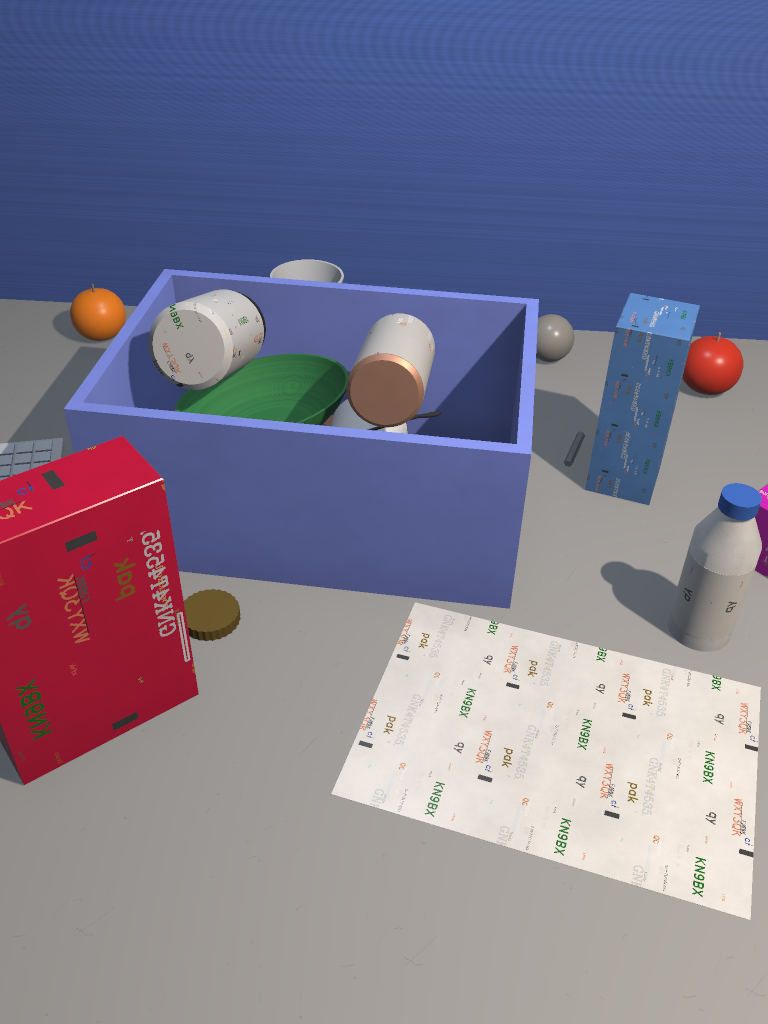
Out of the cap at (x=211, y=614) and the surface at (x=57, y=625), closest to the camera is the surface at (x=57, y=625).
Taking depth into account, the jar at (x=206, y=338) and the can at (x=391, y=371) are 167 mm apart.
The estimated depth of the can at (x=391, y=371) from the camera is 805 mm.
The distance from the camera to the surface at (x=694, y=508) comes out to 975 mm.
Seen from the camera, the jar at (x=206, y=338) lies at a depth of 841 mm.
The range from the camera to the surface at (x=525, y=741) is 752 mm.
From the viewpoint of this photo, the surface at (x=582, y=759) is 740 mm away.
